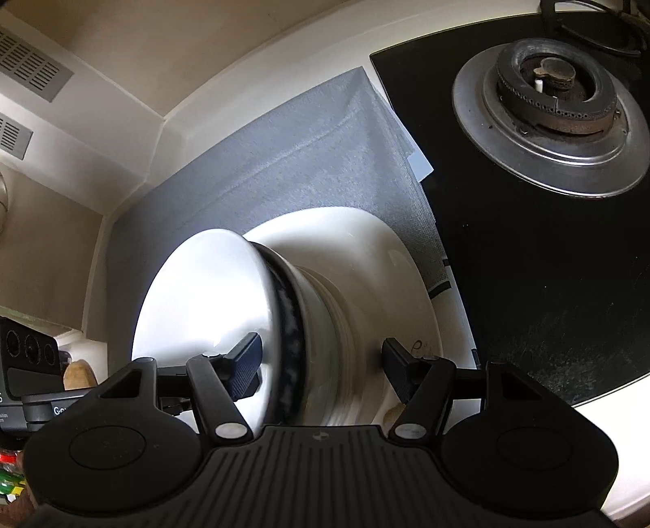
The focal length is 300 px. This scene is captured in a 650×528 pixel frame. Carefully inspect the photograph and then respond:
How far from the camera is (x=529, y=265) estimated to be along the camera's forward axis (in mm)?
168

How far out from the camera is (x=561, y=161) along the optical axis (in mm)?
164

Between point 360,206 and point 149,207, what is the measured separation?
1.159ft

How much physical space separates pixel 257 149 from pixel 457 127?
0.749 ft

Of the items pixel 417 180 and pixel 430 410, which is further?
pixel 417 180

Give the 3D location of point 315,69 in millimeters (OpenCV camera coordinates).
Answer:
(-14, -277, 344)

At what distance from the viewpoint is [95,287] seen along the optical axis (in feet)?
1.325

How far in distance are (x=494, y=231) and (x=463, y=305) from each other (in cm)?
5.6

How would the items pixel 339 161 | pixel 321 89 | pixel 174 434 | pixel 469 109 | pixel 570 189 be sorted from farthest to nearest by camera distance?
1. pixel 321 89
2. pixel 339 161
3. pixel 469 109
4. pixel 570 189
5. pixel 174 434

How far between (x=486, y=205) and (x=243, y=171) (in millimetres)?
269

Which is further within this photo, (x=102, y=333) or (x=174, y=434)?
(x=102, y=333)

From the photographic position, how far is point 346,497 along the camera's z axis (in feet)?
0.131

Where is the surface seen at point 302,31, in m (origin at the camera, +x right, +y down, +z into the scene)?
(-0.032, -0.342, 0.326)

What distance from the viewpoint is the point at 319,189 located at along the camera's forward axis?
27.3 cm

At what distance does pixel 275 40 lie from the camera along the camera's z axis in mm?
341

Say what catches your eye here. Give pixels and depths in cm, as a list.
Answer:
- black hob [549,284]: 15.8 cm
- wall [134,134]: 38.4 cm

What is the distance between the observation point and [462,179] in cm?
20.7

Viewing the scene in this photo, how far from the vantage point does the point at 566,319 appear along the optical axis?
5.72 inches
